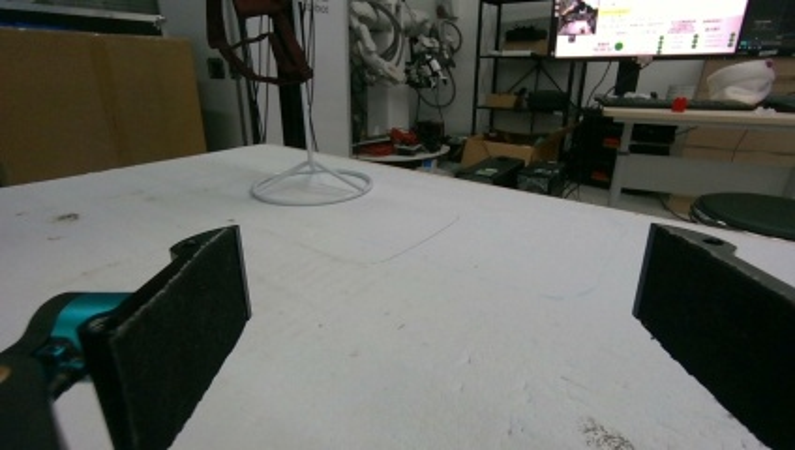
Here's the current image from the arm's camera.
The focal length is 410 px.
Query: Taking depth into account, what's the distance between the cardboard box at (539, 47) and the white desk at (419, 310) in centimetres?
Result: 300.2 cm
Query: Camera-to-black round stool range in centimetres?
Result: 91.3 cm
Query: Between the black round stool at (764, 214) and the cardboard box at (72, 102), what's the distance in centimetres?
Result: 208.0 cm
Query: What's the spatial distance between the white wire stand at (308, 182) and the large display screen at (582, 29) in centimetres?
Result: 149.6 cm
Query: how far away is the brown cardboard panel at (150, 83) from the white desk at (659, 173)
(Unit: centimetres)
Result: 207.9 cm
